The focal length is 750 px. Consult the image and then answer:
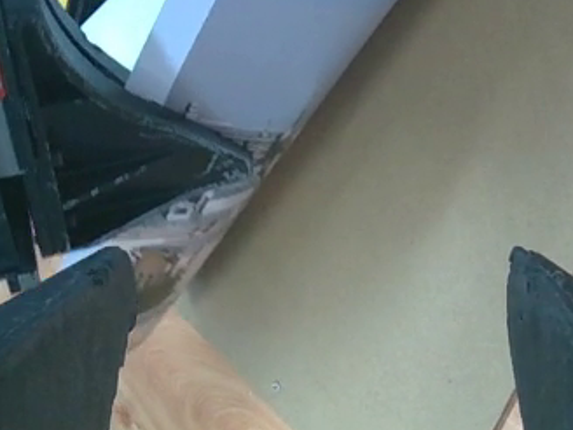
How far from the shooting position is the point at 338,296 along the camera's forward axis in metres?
0.370

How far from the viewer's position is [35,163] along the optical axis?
0.243 m

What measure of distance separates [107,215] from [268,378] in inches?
6.27

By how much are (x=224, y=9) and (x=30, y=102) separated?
7.1cm

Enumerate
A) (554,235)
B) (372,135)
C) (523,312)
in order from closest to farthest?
(523,312), (554,235), (372,135)

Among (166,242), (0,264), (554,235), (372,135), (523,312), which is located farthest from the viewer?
(372,135)

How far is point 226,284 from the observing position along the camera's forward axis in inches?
16.93

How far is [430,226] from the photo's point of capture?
331mm

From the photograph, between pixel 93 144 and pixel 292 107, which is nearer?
pixel 93 144

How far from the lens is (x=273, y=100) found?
0.299 meters

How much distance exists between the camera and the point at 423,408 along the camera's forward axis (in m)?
0.332

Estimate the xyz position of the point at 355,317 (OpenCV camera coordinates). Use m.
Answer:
(0.034, 0.049, 0.361)

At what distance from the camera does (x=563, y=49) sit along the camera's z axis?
0.286 meters

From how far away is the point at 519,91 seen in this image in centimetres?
30.0

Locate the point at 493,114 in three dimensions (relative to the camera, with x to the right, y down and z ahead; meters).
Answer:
(0.087, -0.042, 0.308)

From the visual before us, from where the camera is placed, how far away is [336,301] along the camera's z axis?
371 millimetres

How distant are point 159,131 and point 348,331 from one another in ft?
0.482

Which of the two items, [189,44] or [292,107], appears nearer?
[189,44]

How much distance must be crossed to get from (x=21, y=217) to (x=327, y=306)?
169 mm

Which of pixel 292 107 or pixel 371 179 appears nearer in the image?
pixel 292 107

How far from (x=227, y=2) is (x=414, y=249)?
14.4cm

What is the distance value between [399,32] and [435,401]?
0.168m

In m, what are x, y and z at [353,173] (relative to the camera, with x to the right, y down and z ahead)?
(0.033, -0.020, 0.364)
